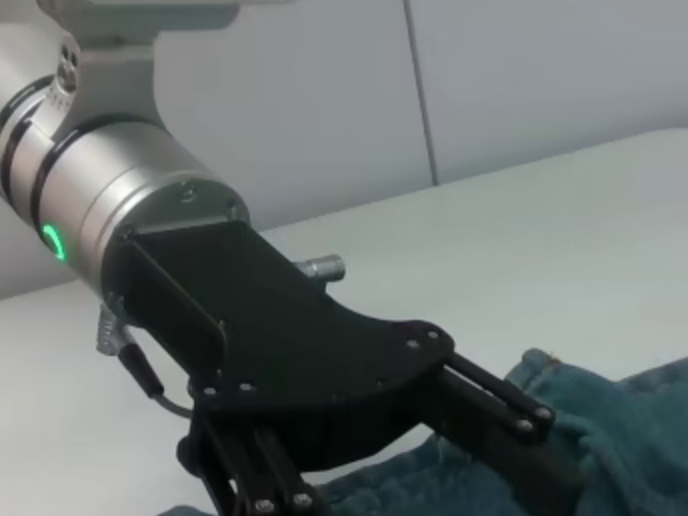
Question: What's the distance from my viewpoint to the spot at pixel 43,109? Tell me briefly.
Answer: 42.5 cm, roughly.

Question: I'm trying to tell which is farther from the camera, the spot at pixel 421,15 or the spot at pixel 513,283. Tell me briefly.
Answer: The spot at pixel 421,15 is farther.

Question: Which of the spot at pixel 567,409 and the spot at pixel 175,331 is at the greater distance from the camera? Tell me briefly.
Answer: Looks like the spot at pixel 567,409.

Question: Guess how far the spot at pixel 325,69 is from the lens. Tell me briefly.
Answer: The spot at pixel 325,69 sits about 85.5 cm away.

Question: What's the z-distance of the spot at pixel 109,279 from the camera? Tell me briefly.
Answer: I'd say 39.6 cm.

